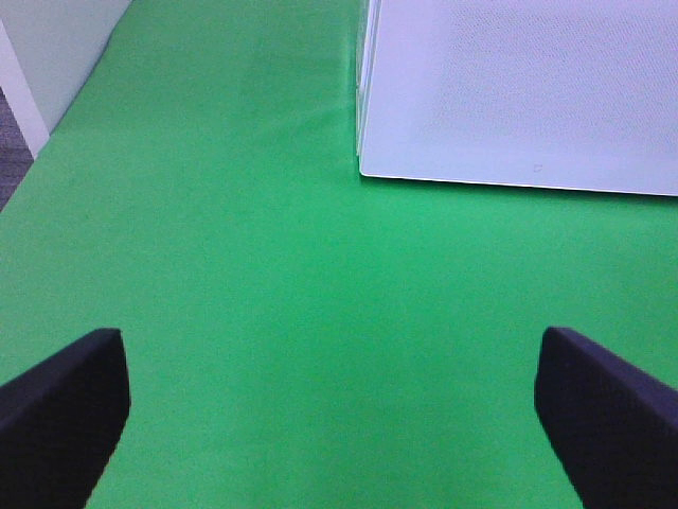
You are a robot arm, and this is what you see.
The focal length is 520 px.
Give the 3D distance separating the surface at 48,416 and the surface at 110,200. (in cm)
42.3 cm

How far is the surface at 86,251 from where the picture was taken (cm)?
43.9 cm

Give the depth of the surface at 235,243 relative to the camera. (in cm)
44.8 cm

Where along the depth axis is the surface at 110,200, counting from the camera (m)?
0.477 m

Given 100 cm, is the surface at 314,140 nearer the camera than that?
yes

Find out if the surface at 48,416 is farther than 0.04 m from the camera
yes

